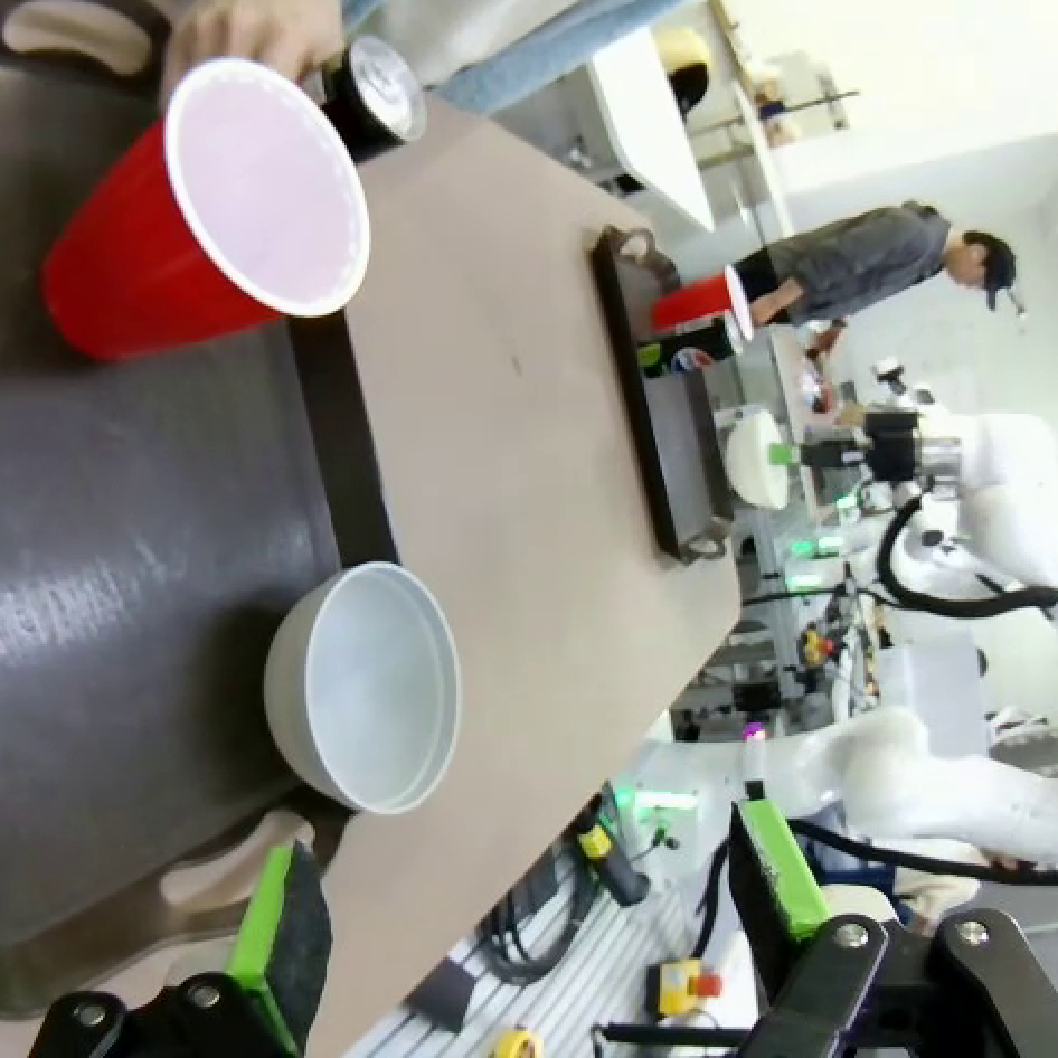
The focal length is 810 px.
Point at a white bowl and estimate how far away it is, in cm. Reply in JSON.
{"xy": [361, 676], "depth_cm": 40.6}
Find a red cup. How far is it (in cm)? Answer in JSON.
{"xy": [182, 251], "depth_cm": 22.8}
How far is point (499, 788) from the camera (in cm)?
54.9
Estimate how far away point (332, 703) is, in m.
0.39
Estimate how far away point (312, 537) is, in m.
0.42
